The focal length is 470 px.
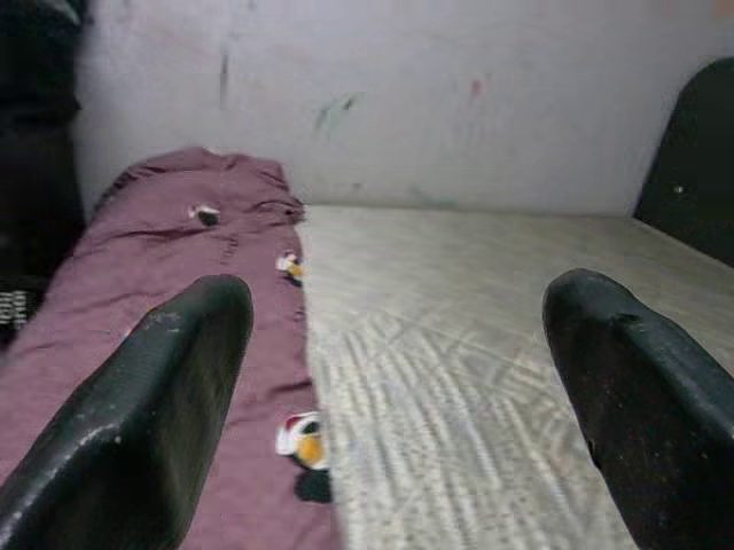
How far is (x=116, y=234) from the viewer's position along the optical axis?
98.2cm

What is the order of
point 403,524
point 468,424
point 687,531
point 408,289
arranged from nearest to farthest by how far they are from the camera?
point 687,531
point 403,524
point 468,424
point 408,289

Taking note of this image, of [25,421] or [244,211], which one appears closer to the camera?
[25,421]

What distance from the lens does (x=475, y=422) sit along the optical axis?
26.50 inches

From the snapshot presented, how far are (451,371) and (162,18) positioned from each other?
42.83 inches

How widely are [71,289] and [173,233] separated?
244 mm

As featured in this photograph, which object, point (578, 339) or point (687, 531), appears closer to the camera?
point (687, 531)

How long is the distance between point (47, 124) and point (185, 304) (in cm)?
111.0

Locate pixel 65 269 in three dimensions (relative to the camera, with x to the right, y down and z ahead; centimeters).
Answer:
(-59.1, -0.8, 90.3)

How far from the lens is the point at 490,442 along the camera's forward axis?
2.102ft

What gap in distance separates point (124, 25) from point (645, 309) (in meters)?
1.383

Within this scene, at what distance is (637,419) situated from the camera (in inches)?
2.73

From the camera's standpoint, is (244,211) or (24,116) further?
(244,211)

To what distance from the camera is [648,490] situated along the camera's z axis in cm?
6.8

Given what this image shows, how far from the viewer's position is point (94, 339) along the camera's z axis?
72.1 cm

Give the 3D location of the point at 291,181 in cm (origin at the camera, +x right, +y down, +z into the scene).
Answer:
(-23.4, -27.5, 138.9)

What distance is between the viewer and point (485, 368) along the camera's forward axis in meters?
0.786

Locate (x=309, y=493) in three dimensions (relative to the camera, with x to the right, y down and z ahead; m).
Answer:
(-0.069, 0.245, 0.519)

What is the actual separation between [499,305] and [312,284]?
395 millimetres

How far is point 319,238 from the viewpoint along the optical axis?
119.1cm

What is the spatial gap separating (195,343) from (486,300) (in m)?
0.965

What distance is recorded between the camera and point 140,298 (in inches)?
32.40

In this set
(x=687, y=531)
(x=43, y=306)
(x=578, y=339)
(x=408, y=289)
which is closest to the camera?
(x=687, y=531)
